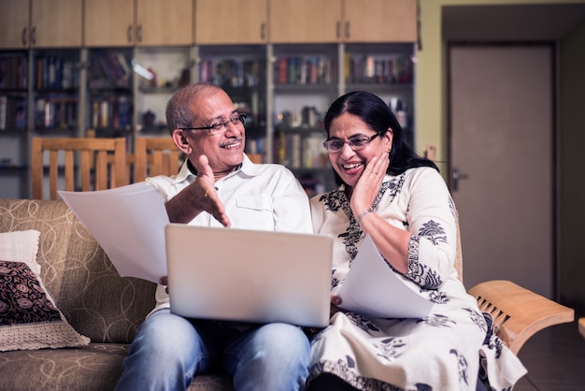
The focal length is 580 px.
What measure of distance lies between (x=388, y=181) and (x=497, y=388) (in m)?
0.57

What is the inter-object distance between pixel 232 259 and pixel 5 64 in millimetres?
3953

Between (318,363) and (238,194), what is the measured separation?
58 centimetres

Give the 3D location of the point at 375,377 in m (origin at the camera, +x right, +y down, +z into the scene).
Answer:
(0.16, 0.36, 1.15)

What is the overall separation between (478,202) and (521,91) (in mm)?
1000

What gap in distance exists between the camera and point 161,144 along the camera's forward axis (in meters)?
2.68

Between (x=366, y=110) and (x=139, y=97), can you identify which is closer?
(x=366, y=110)

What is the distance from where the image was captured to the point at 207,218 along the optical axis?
5.12 ft

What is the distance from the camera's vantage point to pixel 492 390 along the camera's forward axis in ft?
4.09

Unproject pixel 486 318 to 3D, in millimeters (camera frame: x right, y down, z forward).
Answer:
(459, 291, 1376)

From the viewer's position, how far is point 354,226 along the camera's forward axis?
1.51m

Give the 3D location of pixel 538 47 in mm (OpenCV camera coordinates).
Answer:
(2065, -1242, 4871)

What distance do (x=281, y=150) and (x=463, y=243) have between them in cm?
183

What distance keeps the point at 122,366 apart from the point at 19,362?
302mm

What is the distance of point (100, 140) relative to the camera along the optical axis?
271 cm

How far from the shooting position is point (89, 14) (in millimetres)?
4191

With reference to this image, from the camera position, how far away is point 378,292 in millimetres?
1197

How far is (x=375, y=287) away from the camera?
1.18 m

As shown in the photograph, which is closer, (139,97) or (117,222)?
(117,222)

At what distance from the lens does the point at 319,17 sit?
13.3 ft

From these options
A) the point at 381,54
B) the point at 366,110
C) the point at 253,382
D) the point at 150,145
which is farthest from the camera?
the point at 381,54

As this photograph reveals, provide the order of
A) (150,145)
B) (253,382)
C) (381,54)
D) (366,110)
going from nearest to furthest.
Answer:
(253,382)
(366,110)
(150,145)
(381,54)

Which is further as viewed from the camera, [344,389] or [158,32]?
[158,32]
